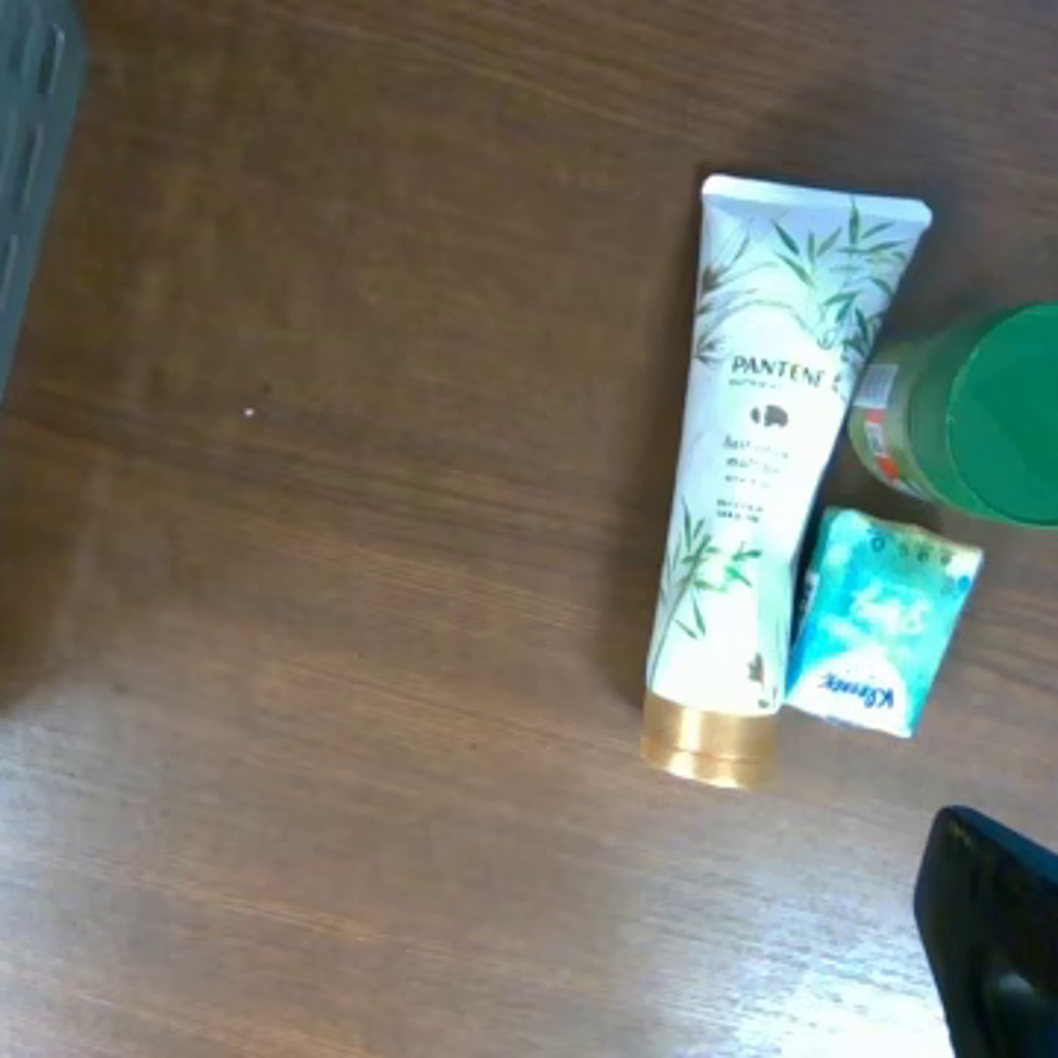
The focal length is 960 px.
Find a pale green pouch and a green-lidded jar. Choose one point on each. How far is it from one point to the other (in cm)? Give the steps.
Pale green pouch: at (894, 574), depth ≈ 33.5 cm
Green-lidded jar: at (1012, 421), depth ≈ 27.5 cm
Offset across the image ≈ 4.7 cm
Depth offset = 33.5 − 27.5 = 6.0 cm
Distance = √(offset across the image² + depth offset²) = √(4.7² + 6.0²) = 7.6 cm
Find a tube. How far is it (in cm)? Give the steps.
Location: (809, 248)
Opposite edges: (742, 785), (818, 193)
Size in pixels = √((818 − 742)² + (785 − 193)²) = 597 px
Real size ≈ 20.9 cm
Distance = focal length × real size / size in pixels = 960 × 20.9 / 597 = 33.6 cm
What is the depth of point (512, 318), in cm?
35.8
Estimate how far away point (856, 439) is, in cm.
33.7
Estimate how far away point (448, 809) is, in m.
0.389
